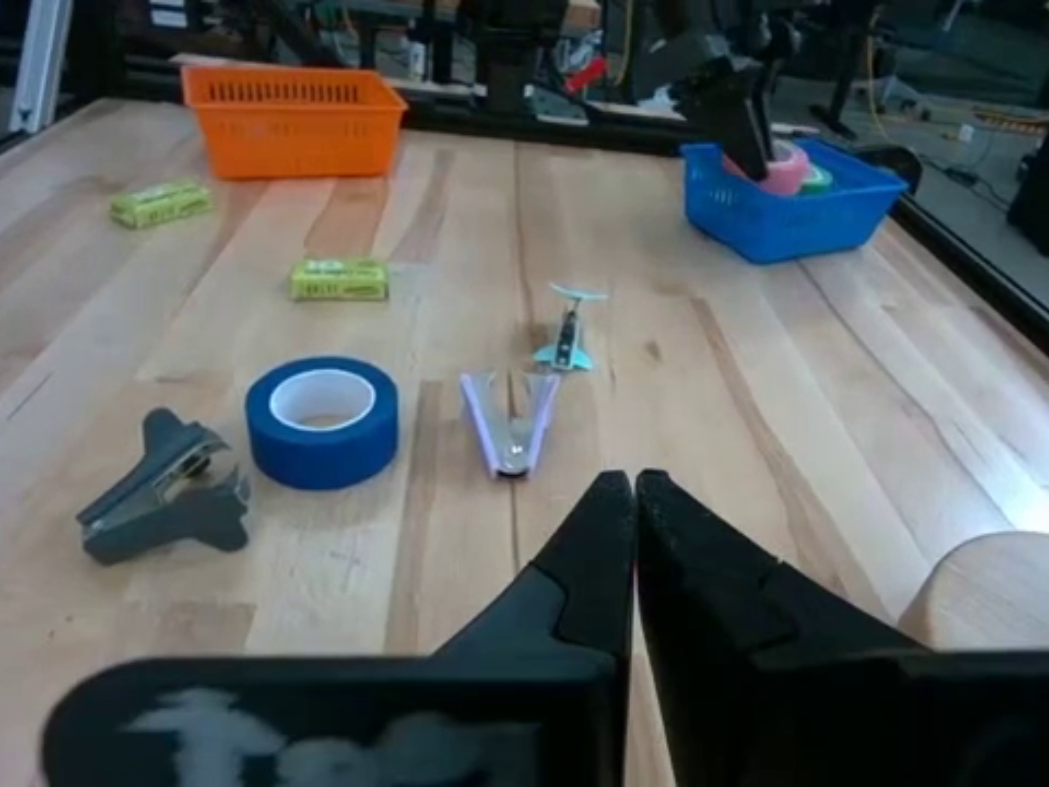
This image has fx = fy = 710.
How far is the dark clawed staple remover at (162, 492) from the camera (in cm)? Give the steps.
Actual size ~ 5.0 cm
Edges: (153, 410), (168, 543)
Size in the image = sqrt((168 - 153)**2 + (543 - 410)**2) = 134 px
Depth = focal length * actual size / size in the image = 710 * 5.0 / 134 = 26.5 cm
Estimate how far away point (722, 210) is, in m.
0.535
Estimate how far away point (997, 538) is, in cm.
26.9
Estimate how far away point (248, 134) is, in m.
0.506
